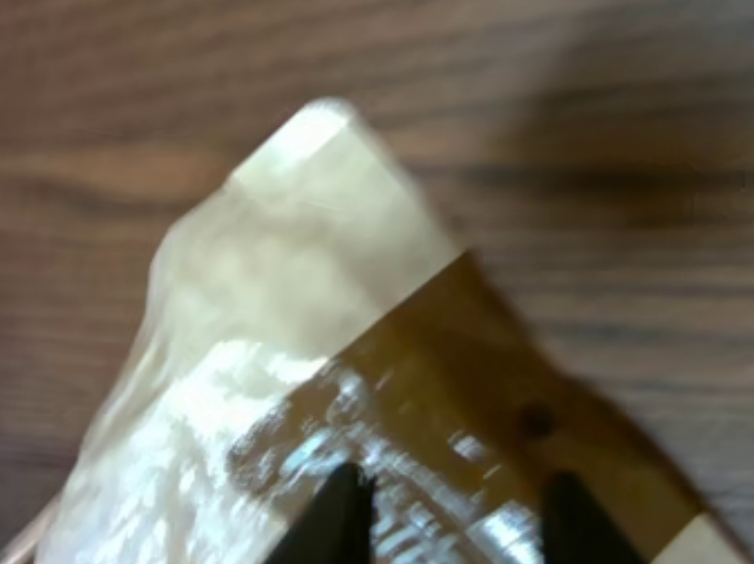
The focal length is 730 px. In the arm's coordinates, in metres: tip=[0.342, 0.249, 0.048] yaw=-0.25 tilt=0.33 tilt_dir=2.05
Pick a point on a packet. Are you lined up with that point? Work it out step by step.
Packet: at (332, 352)
Where the gripper would land: (539, 363)
Offset right in the picture ≈ -0.040 m
Offset up in the picture ≈ 0.003 m
Picture right, in the arm's axes = (cos(yaw), sin(yaw)) = (cos(-0.25), sin(-0.25)) = (0.969, -0.247)
Picture up, in the arm's axes = (-sin(yaw), cos(yaw)) = (0.247, 0.969)
Move = offset right × picture right + offset up × picture up = -0.040 × (0.969, -0.247) + 0.003 × (0.247, 0.969) = (-0.038, 0.013) m
Goal = tip + move = (0.342, 0.249) + (-0.038, 0.013) = (0.304, 0.262) m
Distance to move = √((-0.038)² + 0.013²) = 0.040 m
Lined up (within 0.02 m)? 0.040 ≥ 0.02, so no
